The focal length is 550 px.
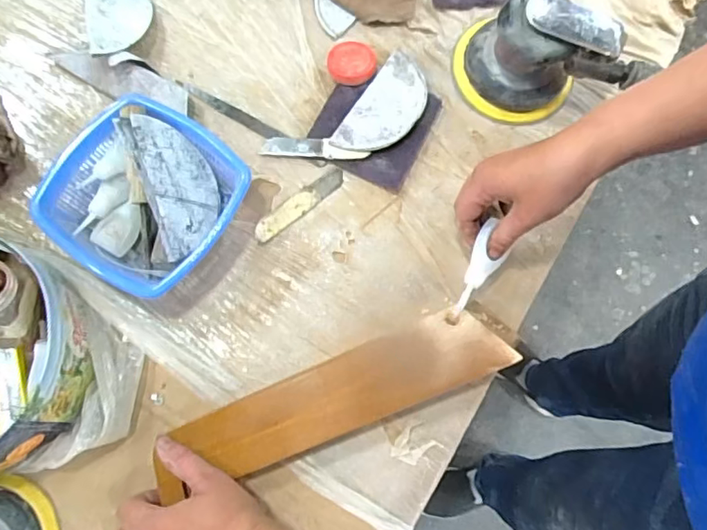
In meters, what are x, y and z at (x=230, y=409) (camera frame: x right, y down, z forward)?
(-0.100, 0.117, 0.447)

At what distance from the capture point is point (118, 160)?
1.618ft

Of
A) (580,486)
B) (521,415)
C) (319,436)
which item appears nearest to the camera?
(319,436)

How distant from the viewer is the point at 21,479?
0.450m

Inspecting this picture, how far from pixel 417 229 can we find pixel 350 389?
15.9 cm

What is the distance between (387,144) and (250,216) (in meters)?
0.143

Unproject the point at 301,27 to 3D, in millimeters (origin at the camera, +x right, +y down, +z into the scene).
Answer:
(-53, -239, 555)

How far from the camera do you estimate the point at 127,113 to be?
46.2cm

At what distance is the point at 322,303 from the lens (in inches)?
19.48

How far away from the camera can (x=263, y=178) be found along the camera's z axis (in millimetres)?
518

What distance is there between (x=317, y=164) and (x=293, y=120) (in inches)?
2.03

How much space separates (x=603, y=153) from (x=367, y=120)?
219 millimetres

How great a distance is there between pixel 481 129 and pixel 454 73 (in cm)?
6.5

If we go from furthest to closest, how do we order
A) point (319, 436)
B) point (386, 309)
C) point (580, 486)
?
point (580, 486) > point (386, 309) > point (319, 436)

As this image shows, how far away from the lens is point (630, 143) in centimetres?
37.4

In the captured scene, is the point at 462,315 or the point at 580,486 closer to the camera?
the point at 462,315

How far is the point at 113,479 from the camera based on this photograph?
0.455 metres

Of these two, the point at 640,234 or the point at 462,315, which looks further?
the point at 640,234

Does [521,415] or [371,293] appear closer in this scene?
[371,293]

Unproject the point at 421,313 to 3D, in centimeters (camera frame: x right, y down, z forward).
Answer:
(6.0, 4.3, 49.0)

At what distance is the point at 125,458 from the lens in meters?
0.460

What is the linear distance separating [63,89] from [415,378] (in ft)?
1.420

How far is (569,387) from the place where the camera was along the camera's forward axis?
0.933 meters
